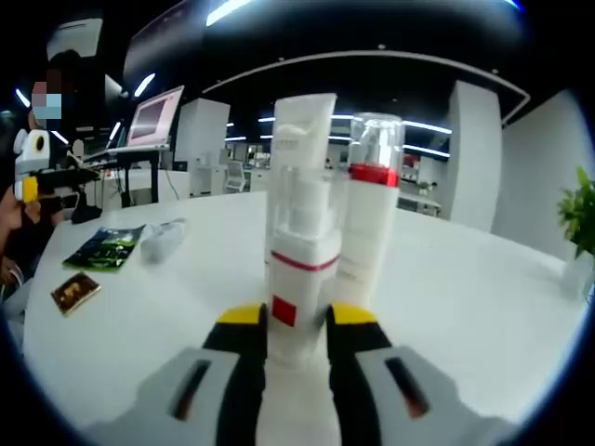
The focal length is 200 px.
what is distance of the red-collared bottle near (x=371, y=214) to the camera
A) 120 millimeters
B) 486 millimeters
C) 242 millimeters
A
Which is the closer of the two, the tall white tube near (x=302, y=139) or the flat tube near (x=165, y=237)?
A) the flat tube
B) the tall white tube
B
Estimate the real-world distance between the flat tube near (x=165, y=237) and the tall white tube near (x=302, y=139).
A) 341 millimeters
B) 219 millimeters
B
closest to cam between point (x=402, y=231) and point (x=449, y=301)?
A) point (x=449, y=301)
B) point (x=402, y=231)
A
